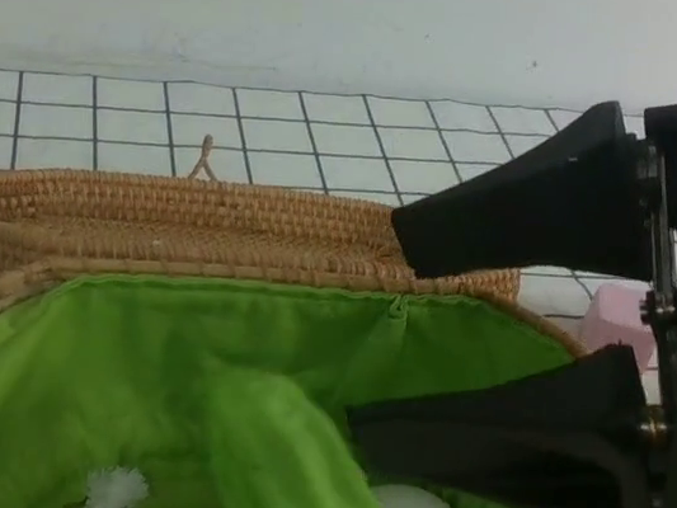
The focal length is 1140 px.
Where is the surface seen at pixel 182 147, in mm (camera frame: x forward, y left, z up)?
(734, 101, 68)

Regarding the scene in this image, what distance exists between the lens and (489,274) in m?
0.472

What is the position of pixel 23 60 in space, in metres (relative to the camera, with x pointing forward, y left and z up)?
(0.755, 0.210, 0.129)

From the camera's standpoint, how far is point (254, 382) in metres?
0.423

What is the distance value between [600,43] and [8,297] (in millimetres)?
552

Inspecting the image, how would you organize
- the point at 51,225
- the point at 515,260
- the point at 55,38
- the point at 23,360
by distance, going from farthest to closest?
1. the point at 55,38
2. the point at 51,225
3. the point at 23,360
4. the point at 515,260

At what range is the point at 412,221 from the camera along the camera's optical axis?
1.057 feet

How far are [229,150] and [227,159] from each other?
0.010 metres

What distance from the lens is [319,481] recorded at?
0.384m

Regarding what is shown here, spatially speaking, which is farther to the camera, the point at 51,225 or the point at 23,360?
the point at 51,225

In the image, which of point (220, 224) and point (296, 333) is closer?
point (296, 333)

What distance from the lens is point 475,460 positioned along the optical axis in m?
0.273

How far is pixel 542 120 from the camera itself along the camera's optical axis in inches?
33.77

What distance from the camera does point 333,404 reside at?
469 mm

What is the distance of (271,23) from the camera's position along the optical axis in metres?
0.774

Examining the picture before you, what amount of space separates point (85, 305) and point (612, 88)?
553mm

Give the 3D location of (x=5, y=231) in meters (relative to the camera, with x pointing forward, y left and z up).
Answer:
(0.485, 0.141, 0.009)

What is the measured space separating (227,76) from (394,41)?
0.394ft

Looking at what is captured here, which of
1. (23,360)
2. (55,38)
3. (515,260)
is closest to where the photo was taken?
(515,260)

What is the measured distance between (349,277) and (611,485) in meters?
0.204

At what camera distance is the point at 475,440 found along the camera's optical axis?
0.878 ft

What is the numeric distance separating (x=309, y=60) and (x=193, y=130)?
0.103m
